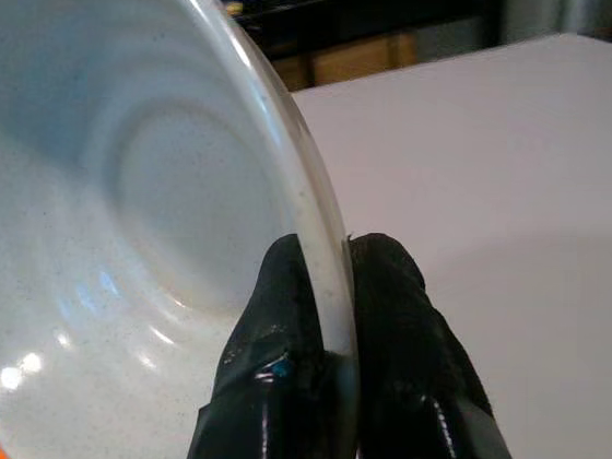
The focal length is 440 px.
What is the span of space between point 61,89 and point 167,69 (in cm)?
4.0

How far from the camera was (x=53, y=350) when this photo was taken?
158 mm

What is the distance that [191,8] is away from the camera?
54 mm

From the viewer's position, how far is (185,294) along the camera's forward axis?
0.502 ft

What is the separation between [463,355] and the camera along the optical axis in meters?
0.063

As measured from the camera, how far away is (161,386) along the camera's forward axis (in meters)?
0.153

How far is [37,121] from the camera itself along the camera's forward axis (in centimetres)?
13.5

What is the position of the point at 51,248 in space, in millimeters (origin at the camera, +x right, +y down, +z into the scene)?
(-90, 7, 155)

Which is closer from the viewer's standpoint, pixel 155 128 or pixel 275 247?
pixel 275 247

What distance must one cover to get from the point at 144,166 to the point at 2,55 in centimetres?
4.7

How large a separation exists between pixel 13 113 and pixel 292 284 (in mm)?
117

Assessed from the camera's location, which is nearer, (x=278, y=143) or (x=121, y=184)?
(x=278, y=143)

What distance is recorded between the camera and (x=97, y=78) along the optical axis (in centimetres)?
12.2

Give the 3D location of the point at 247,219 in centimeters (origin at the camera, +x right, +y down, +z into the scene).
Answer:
(-1.6, -0.3, 12.1)

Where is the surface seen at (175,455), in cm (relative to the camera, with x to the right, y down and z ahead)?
(-4.2, 7.3, 14.5)

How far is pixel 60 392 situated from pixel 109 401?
0.018 meters

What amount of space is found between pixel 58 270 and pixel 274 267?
0.392 ft

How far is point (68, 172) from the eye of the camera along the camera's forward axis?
0.481 feet

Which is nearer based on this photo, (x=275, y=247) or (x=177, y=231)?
(x=275, y=247)

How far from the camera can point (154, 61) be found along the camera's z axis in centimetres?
11.0

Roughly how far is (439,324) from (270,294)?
0.025 metres
